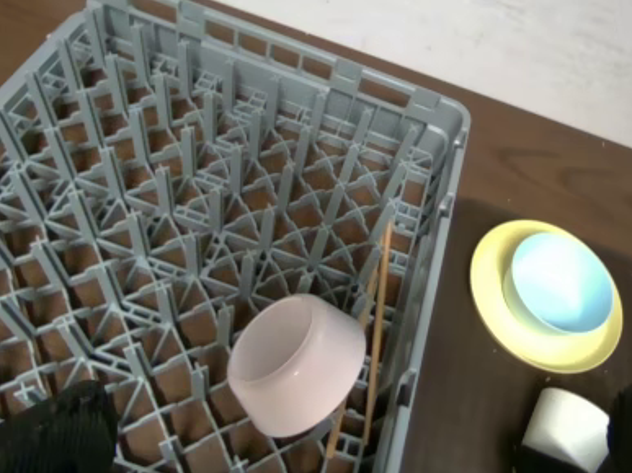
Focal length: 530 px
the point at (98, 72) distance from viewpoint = 0.657 m
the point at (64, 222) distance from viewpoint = 0.552 m
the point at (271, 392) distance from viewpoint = 0.404 m
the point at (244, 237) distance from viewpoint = 0.564 m
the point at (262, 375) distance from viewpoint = 0.411 m
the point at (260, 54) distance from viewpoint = 0.653 m
